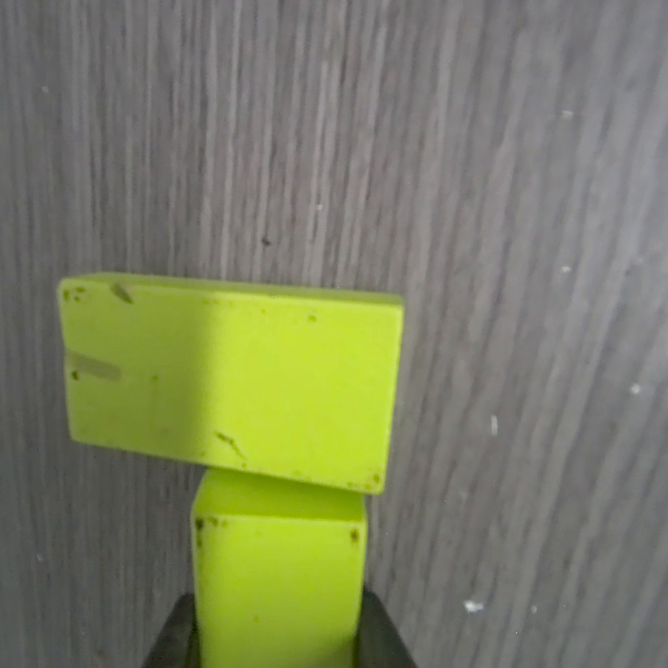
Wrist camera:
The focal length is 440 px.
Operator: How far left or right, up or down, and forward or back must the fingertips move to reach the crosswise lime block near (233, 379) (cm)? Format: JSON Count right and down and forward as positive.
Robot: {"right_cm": -0.6, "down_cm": -5.3, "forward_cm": 0.4}
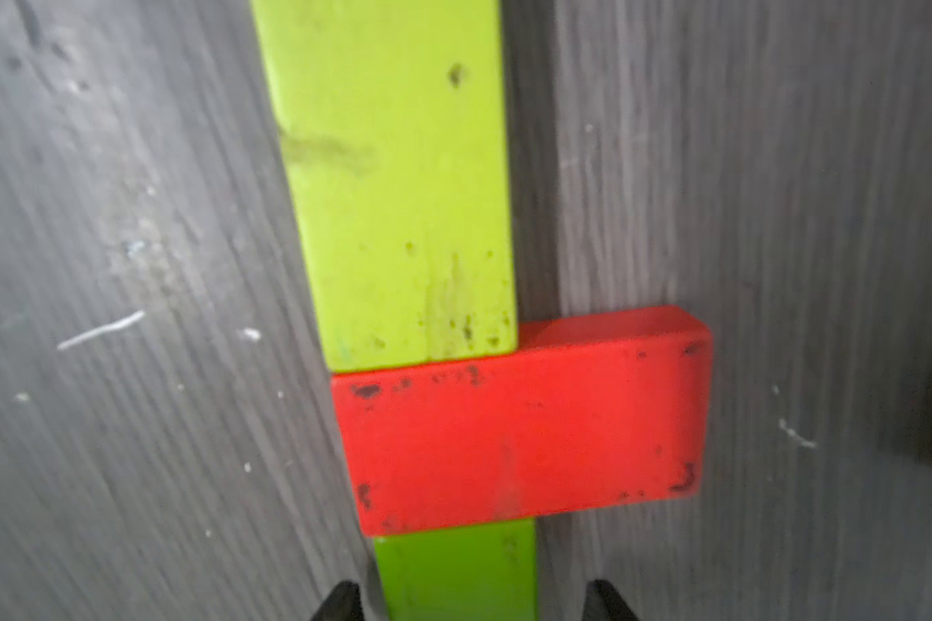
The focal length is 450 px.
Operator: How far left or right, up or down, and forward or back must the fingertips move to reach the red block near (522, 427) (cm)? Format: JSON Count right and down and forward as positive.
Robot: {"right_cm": 0.6, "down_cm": -4.2, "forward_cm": 0.0}
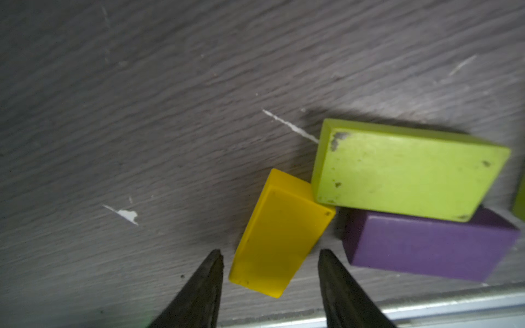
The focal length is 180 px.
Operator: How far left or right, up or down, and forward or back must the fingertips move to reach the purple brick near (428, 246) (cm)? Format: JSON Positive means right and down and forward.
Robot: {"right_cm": 6.8, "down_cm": -2.2, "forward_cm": -1.0}
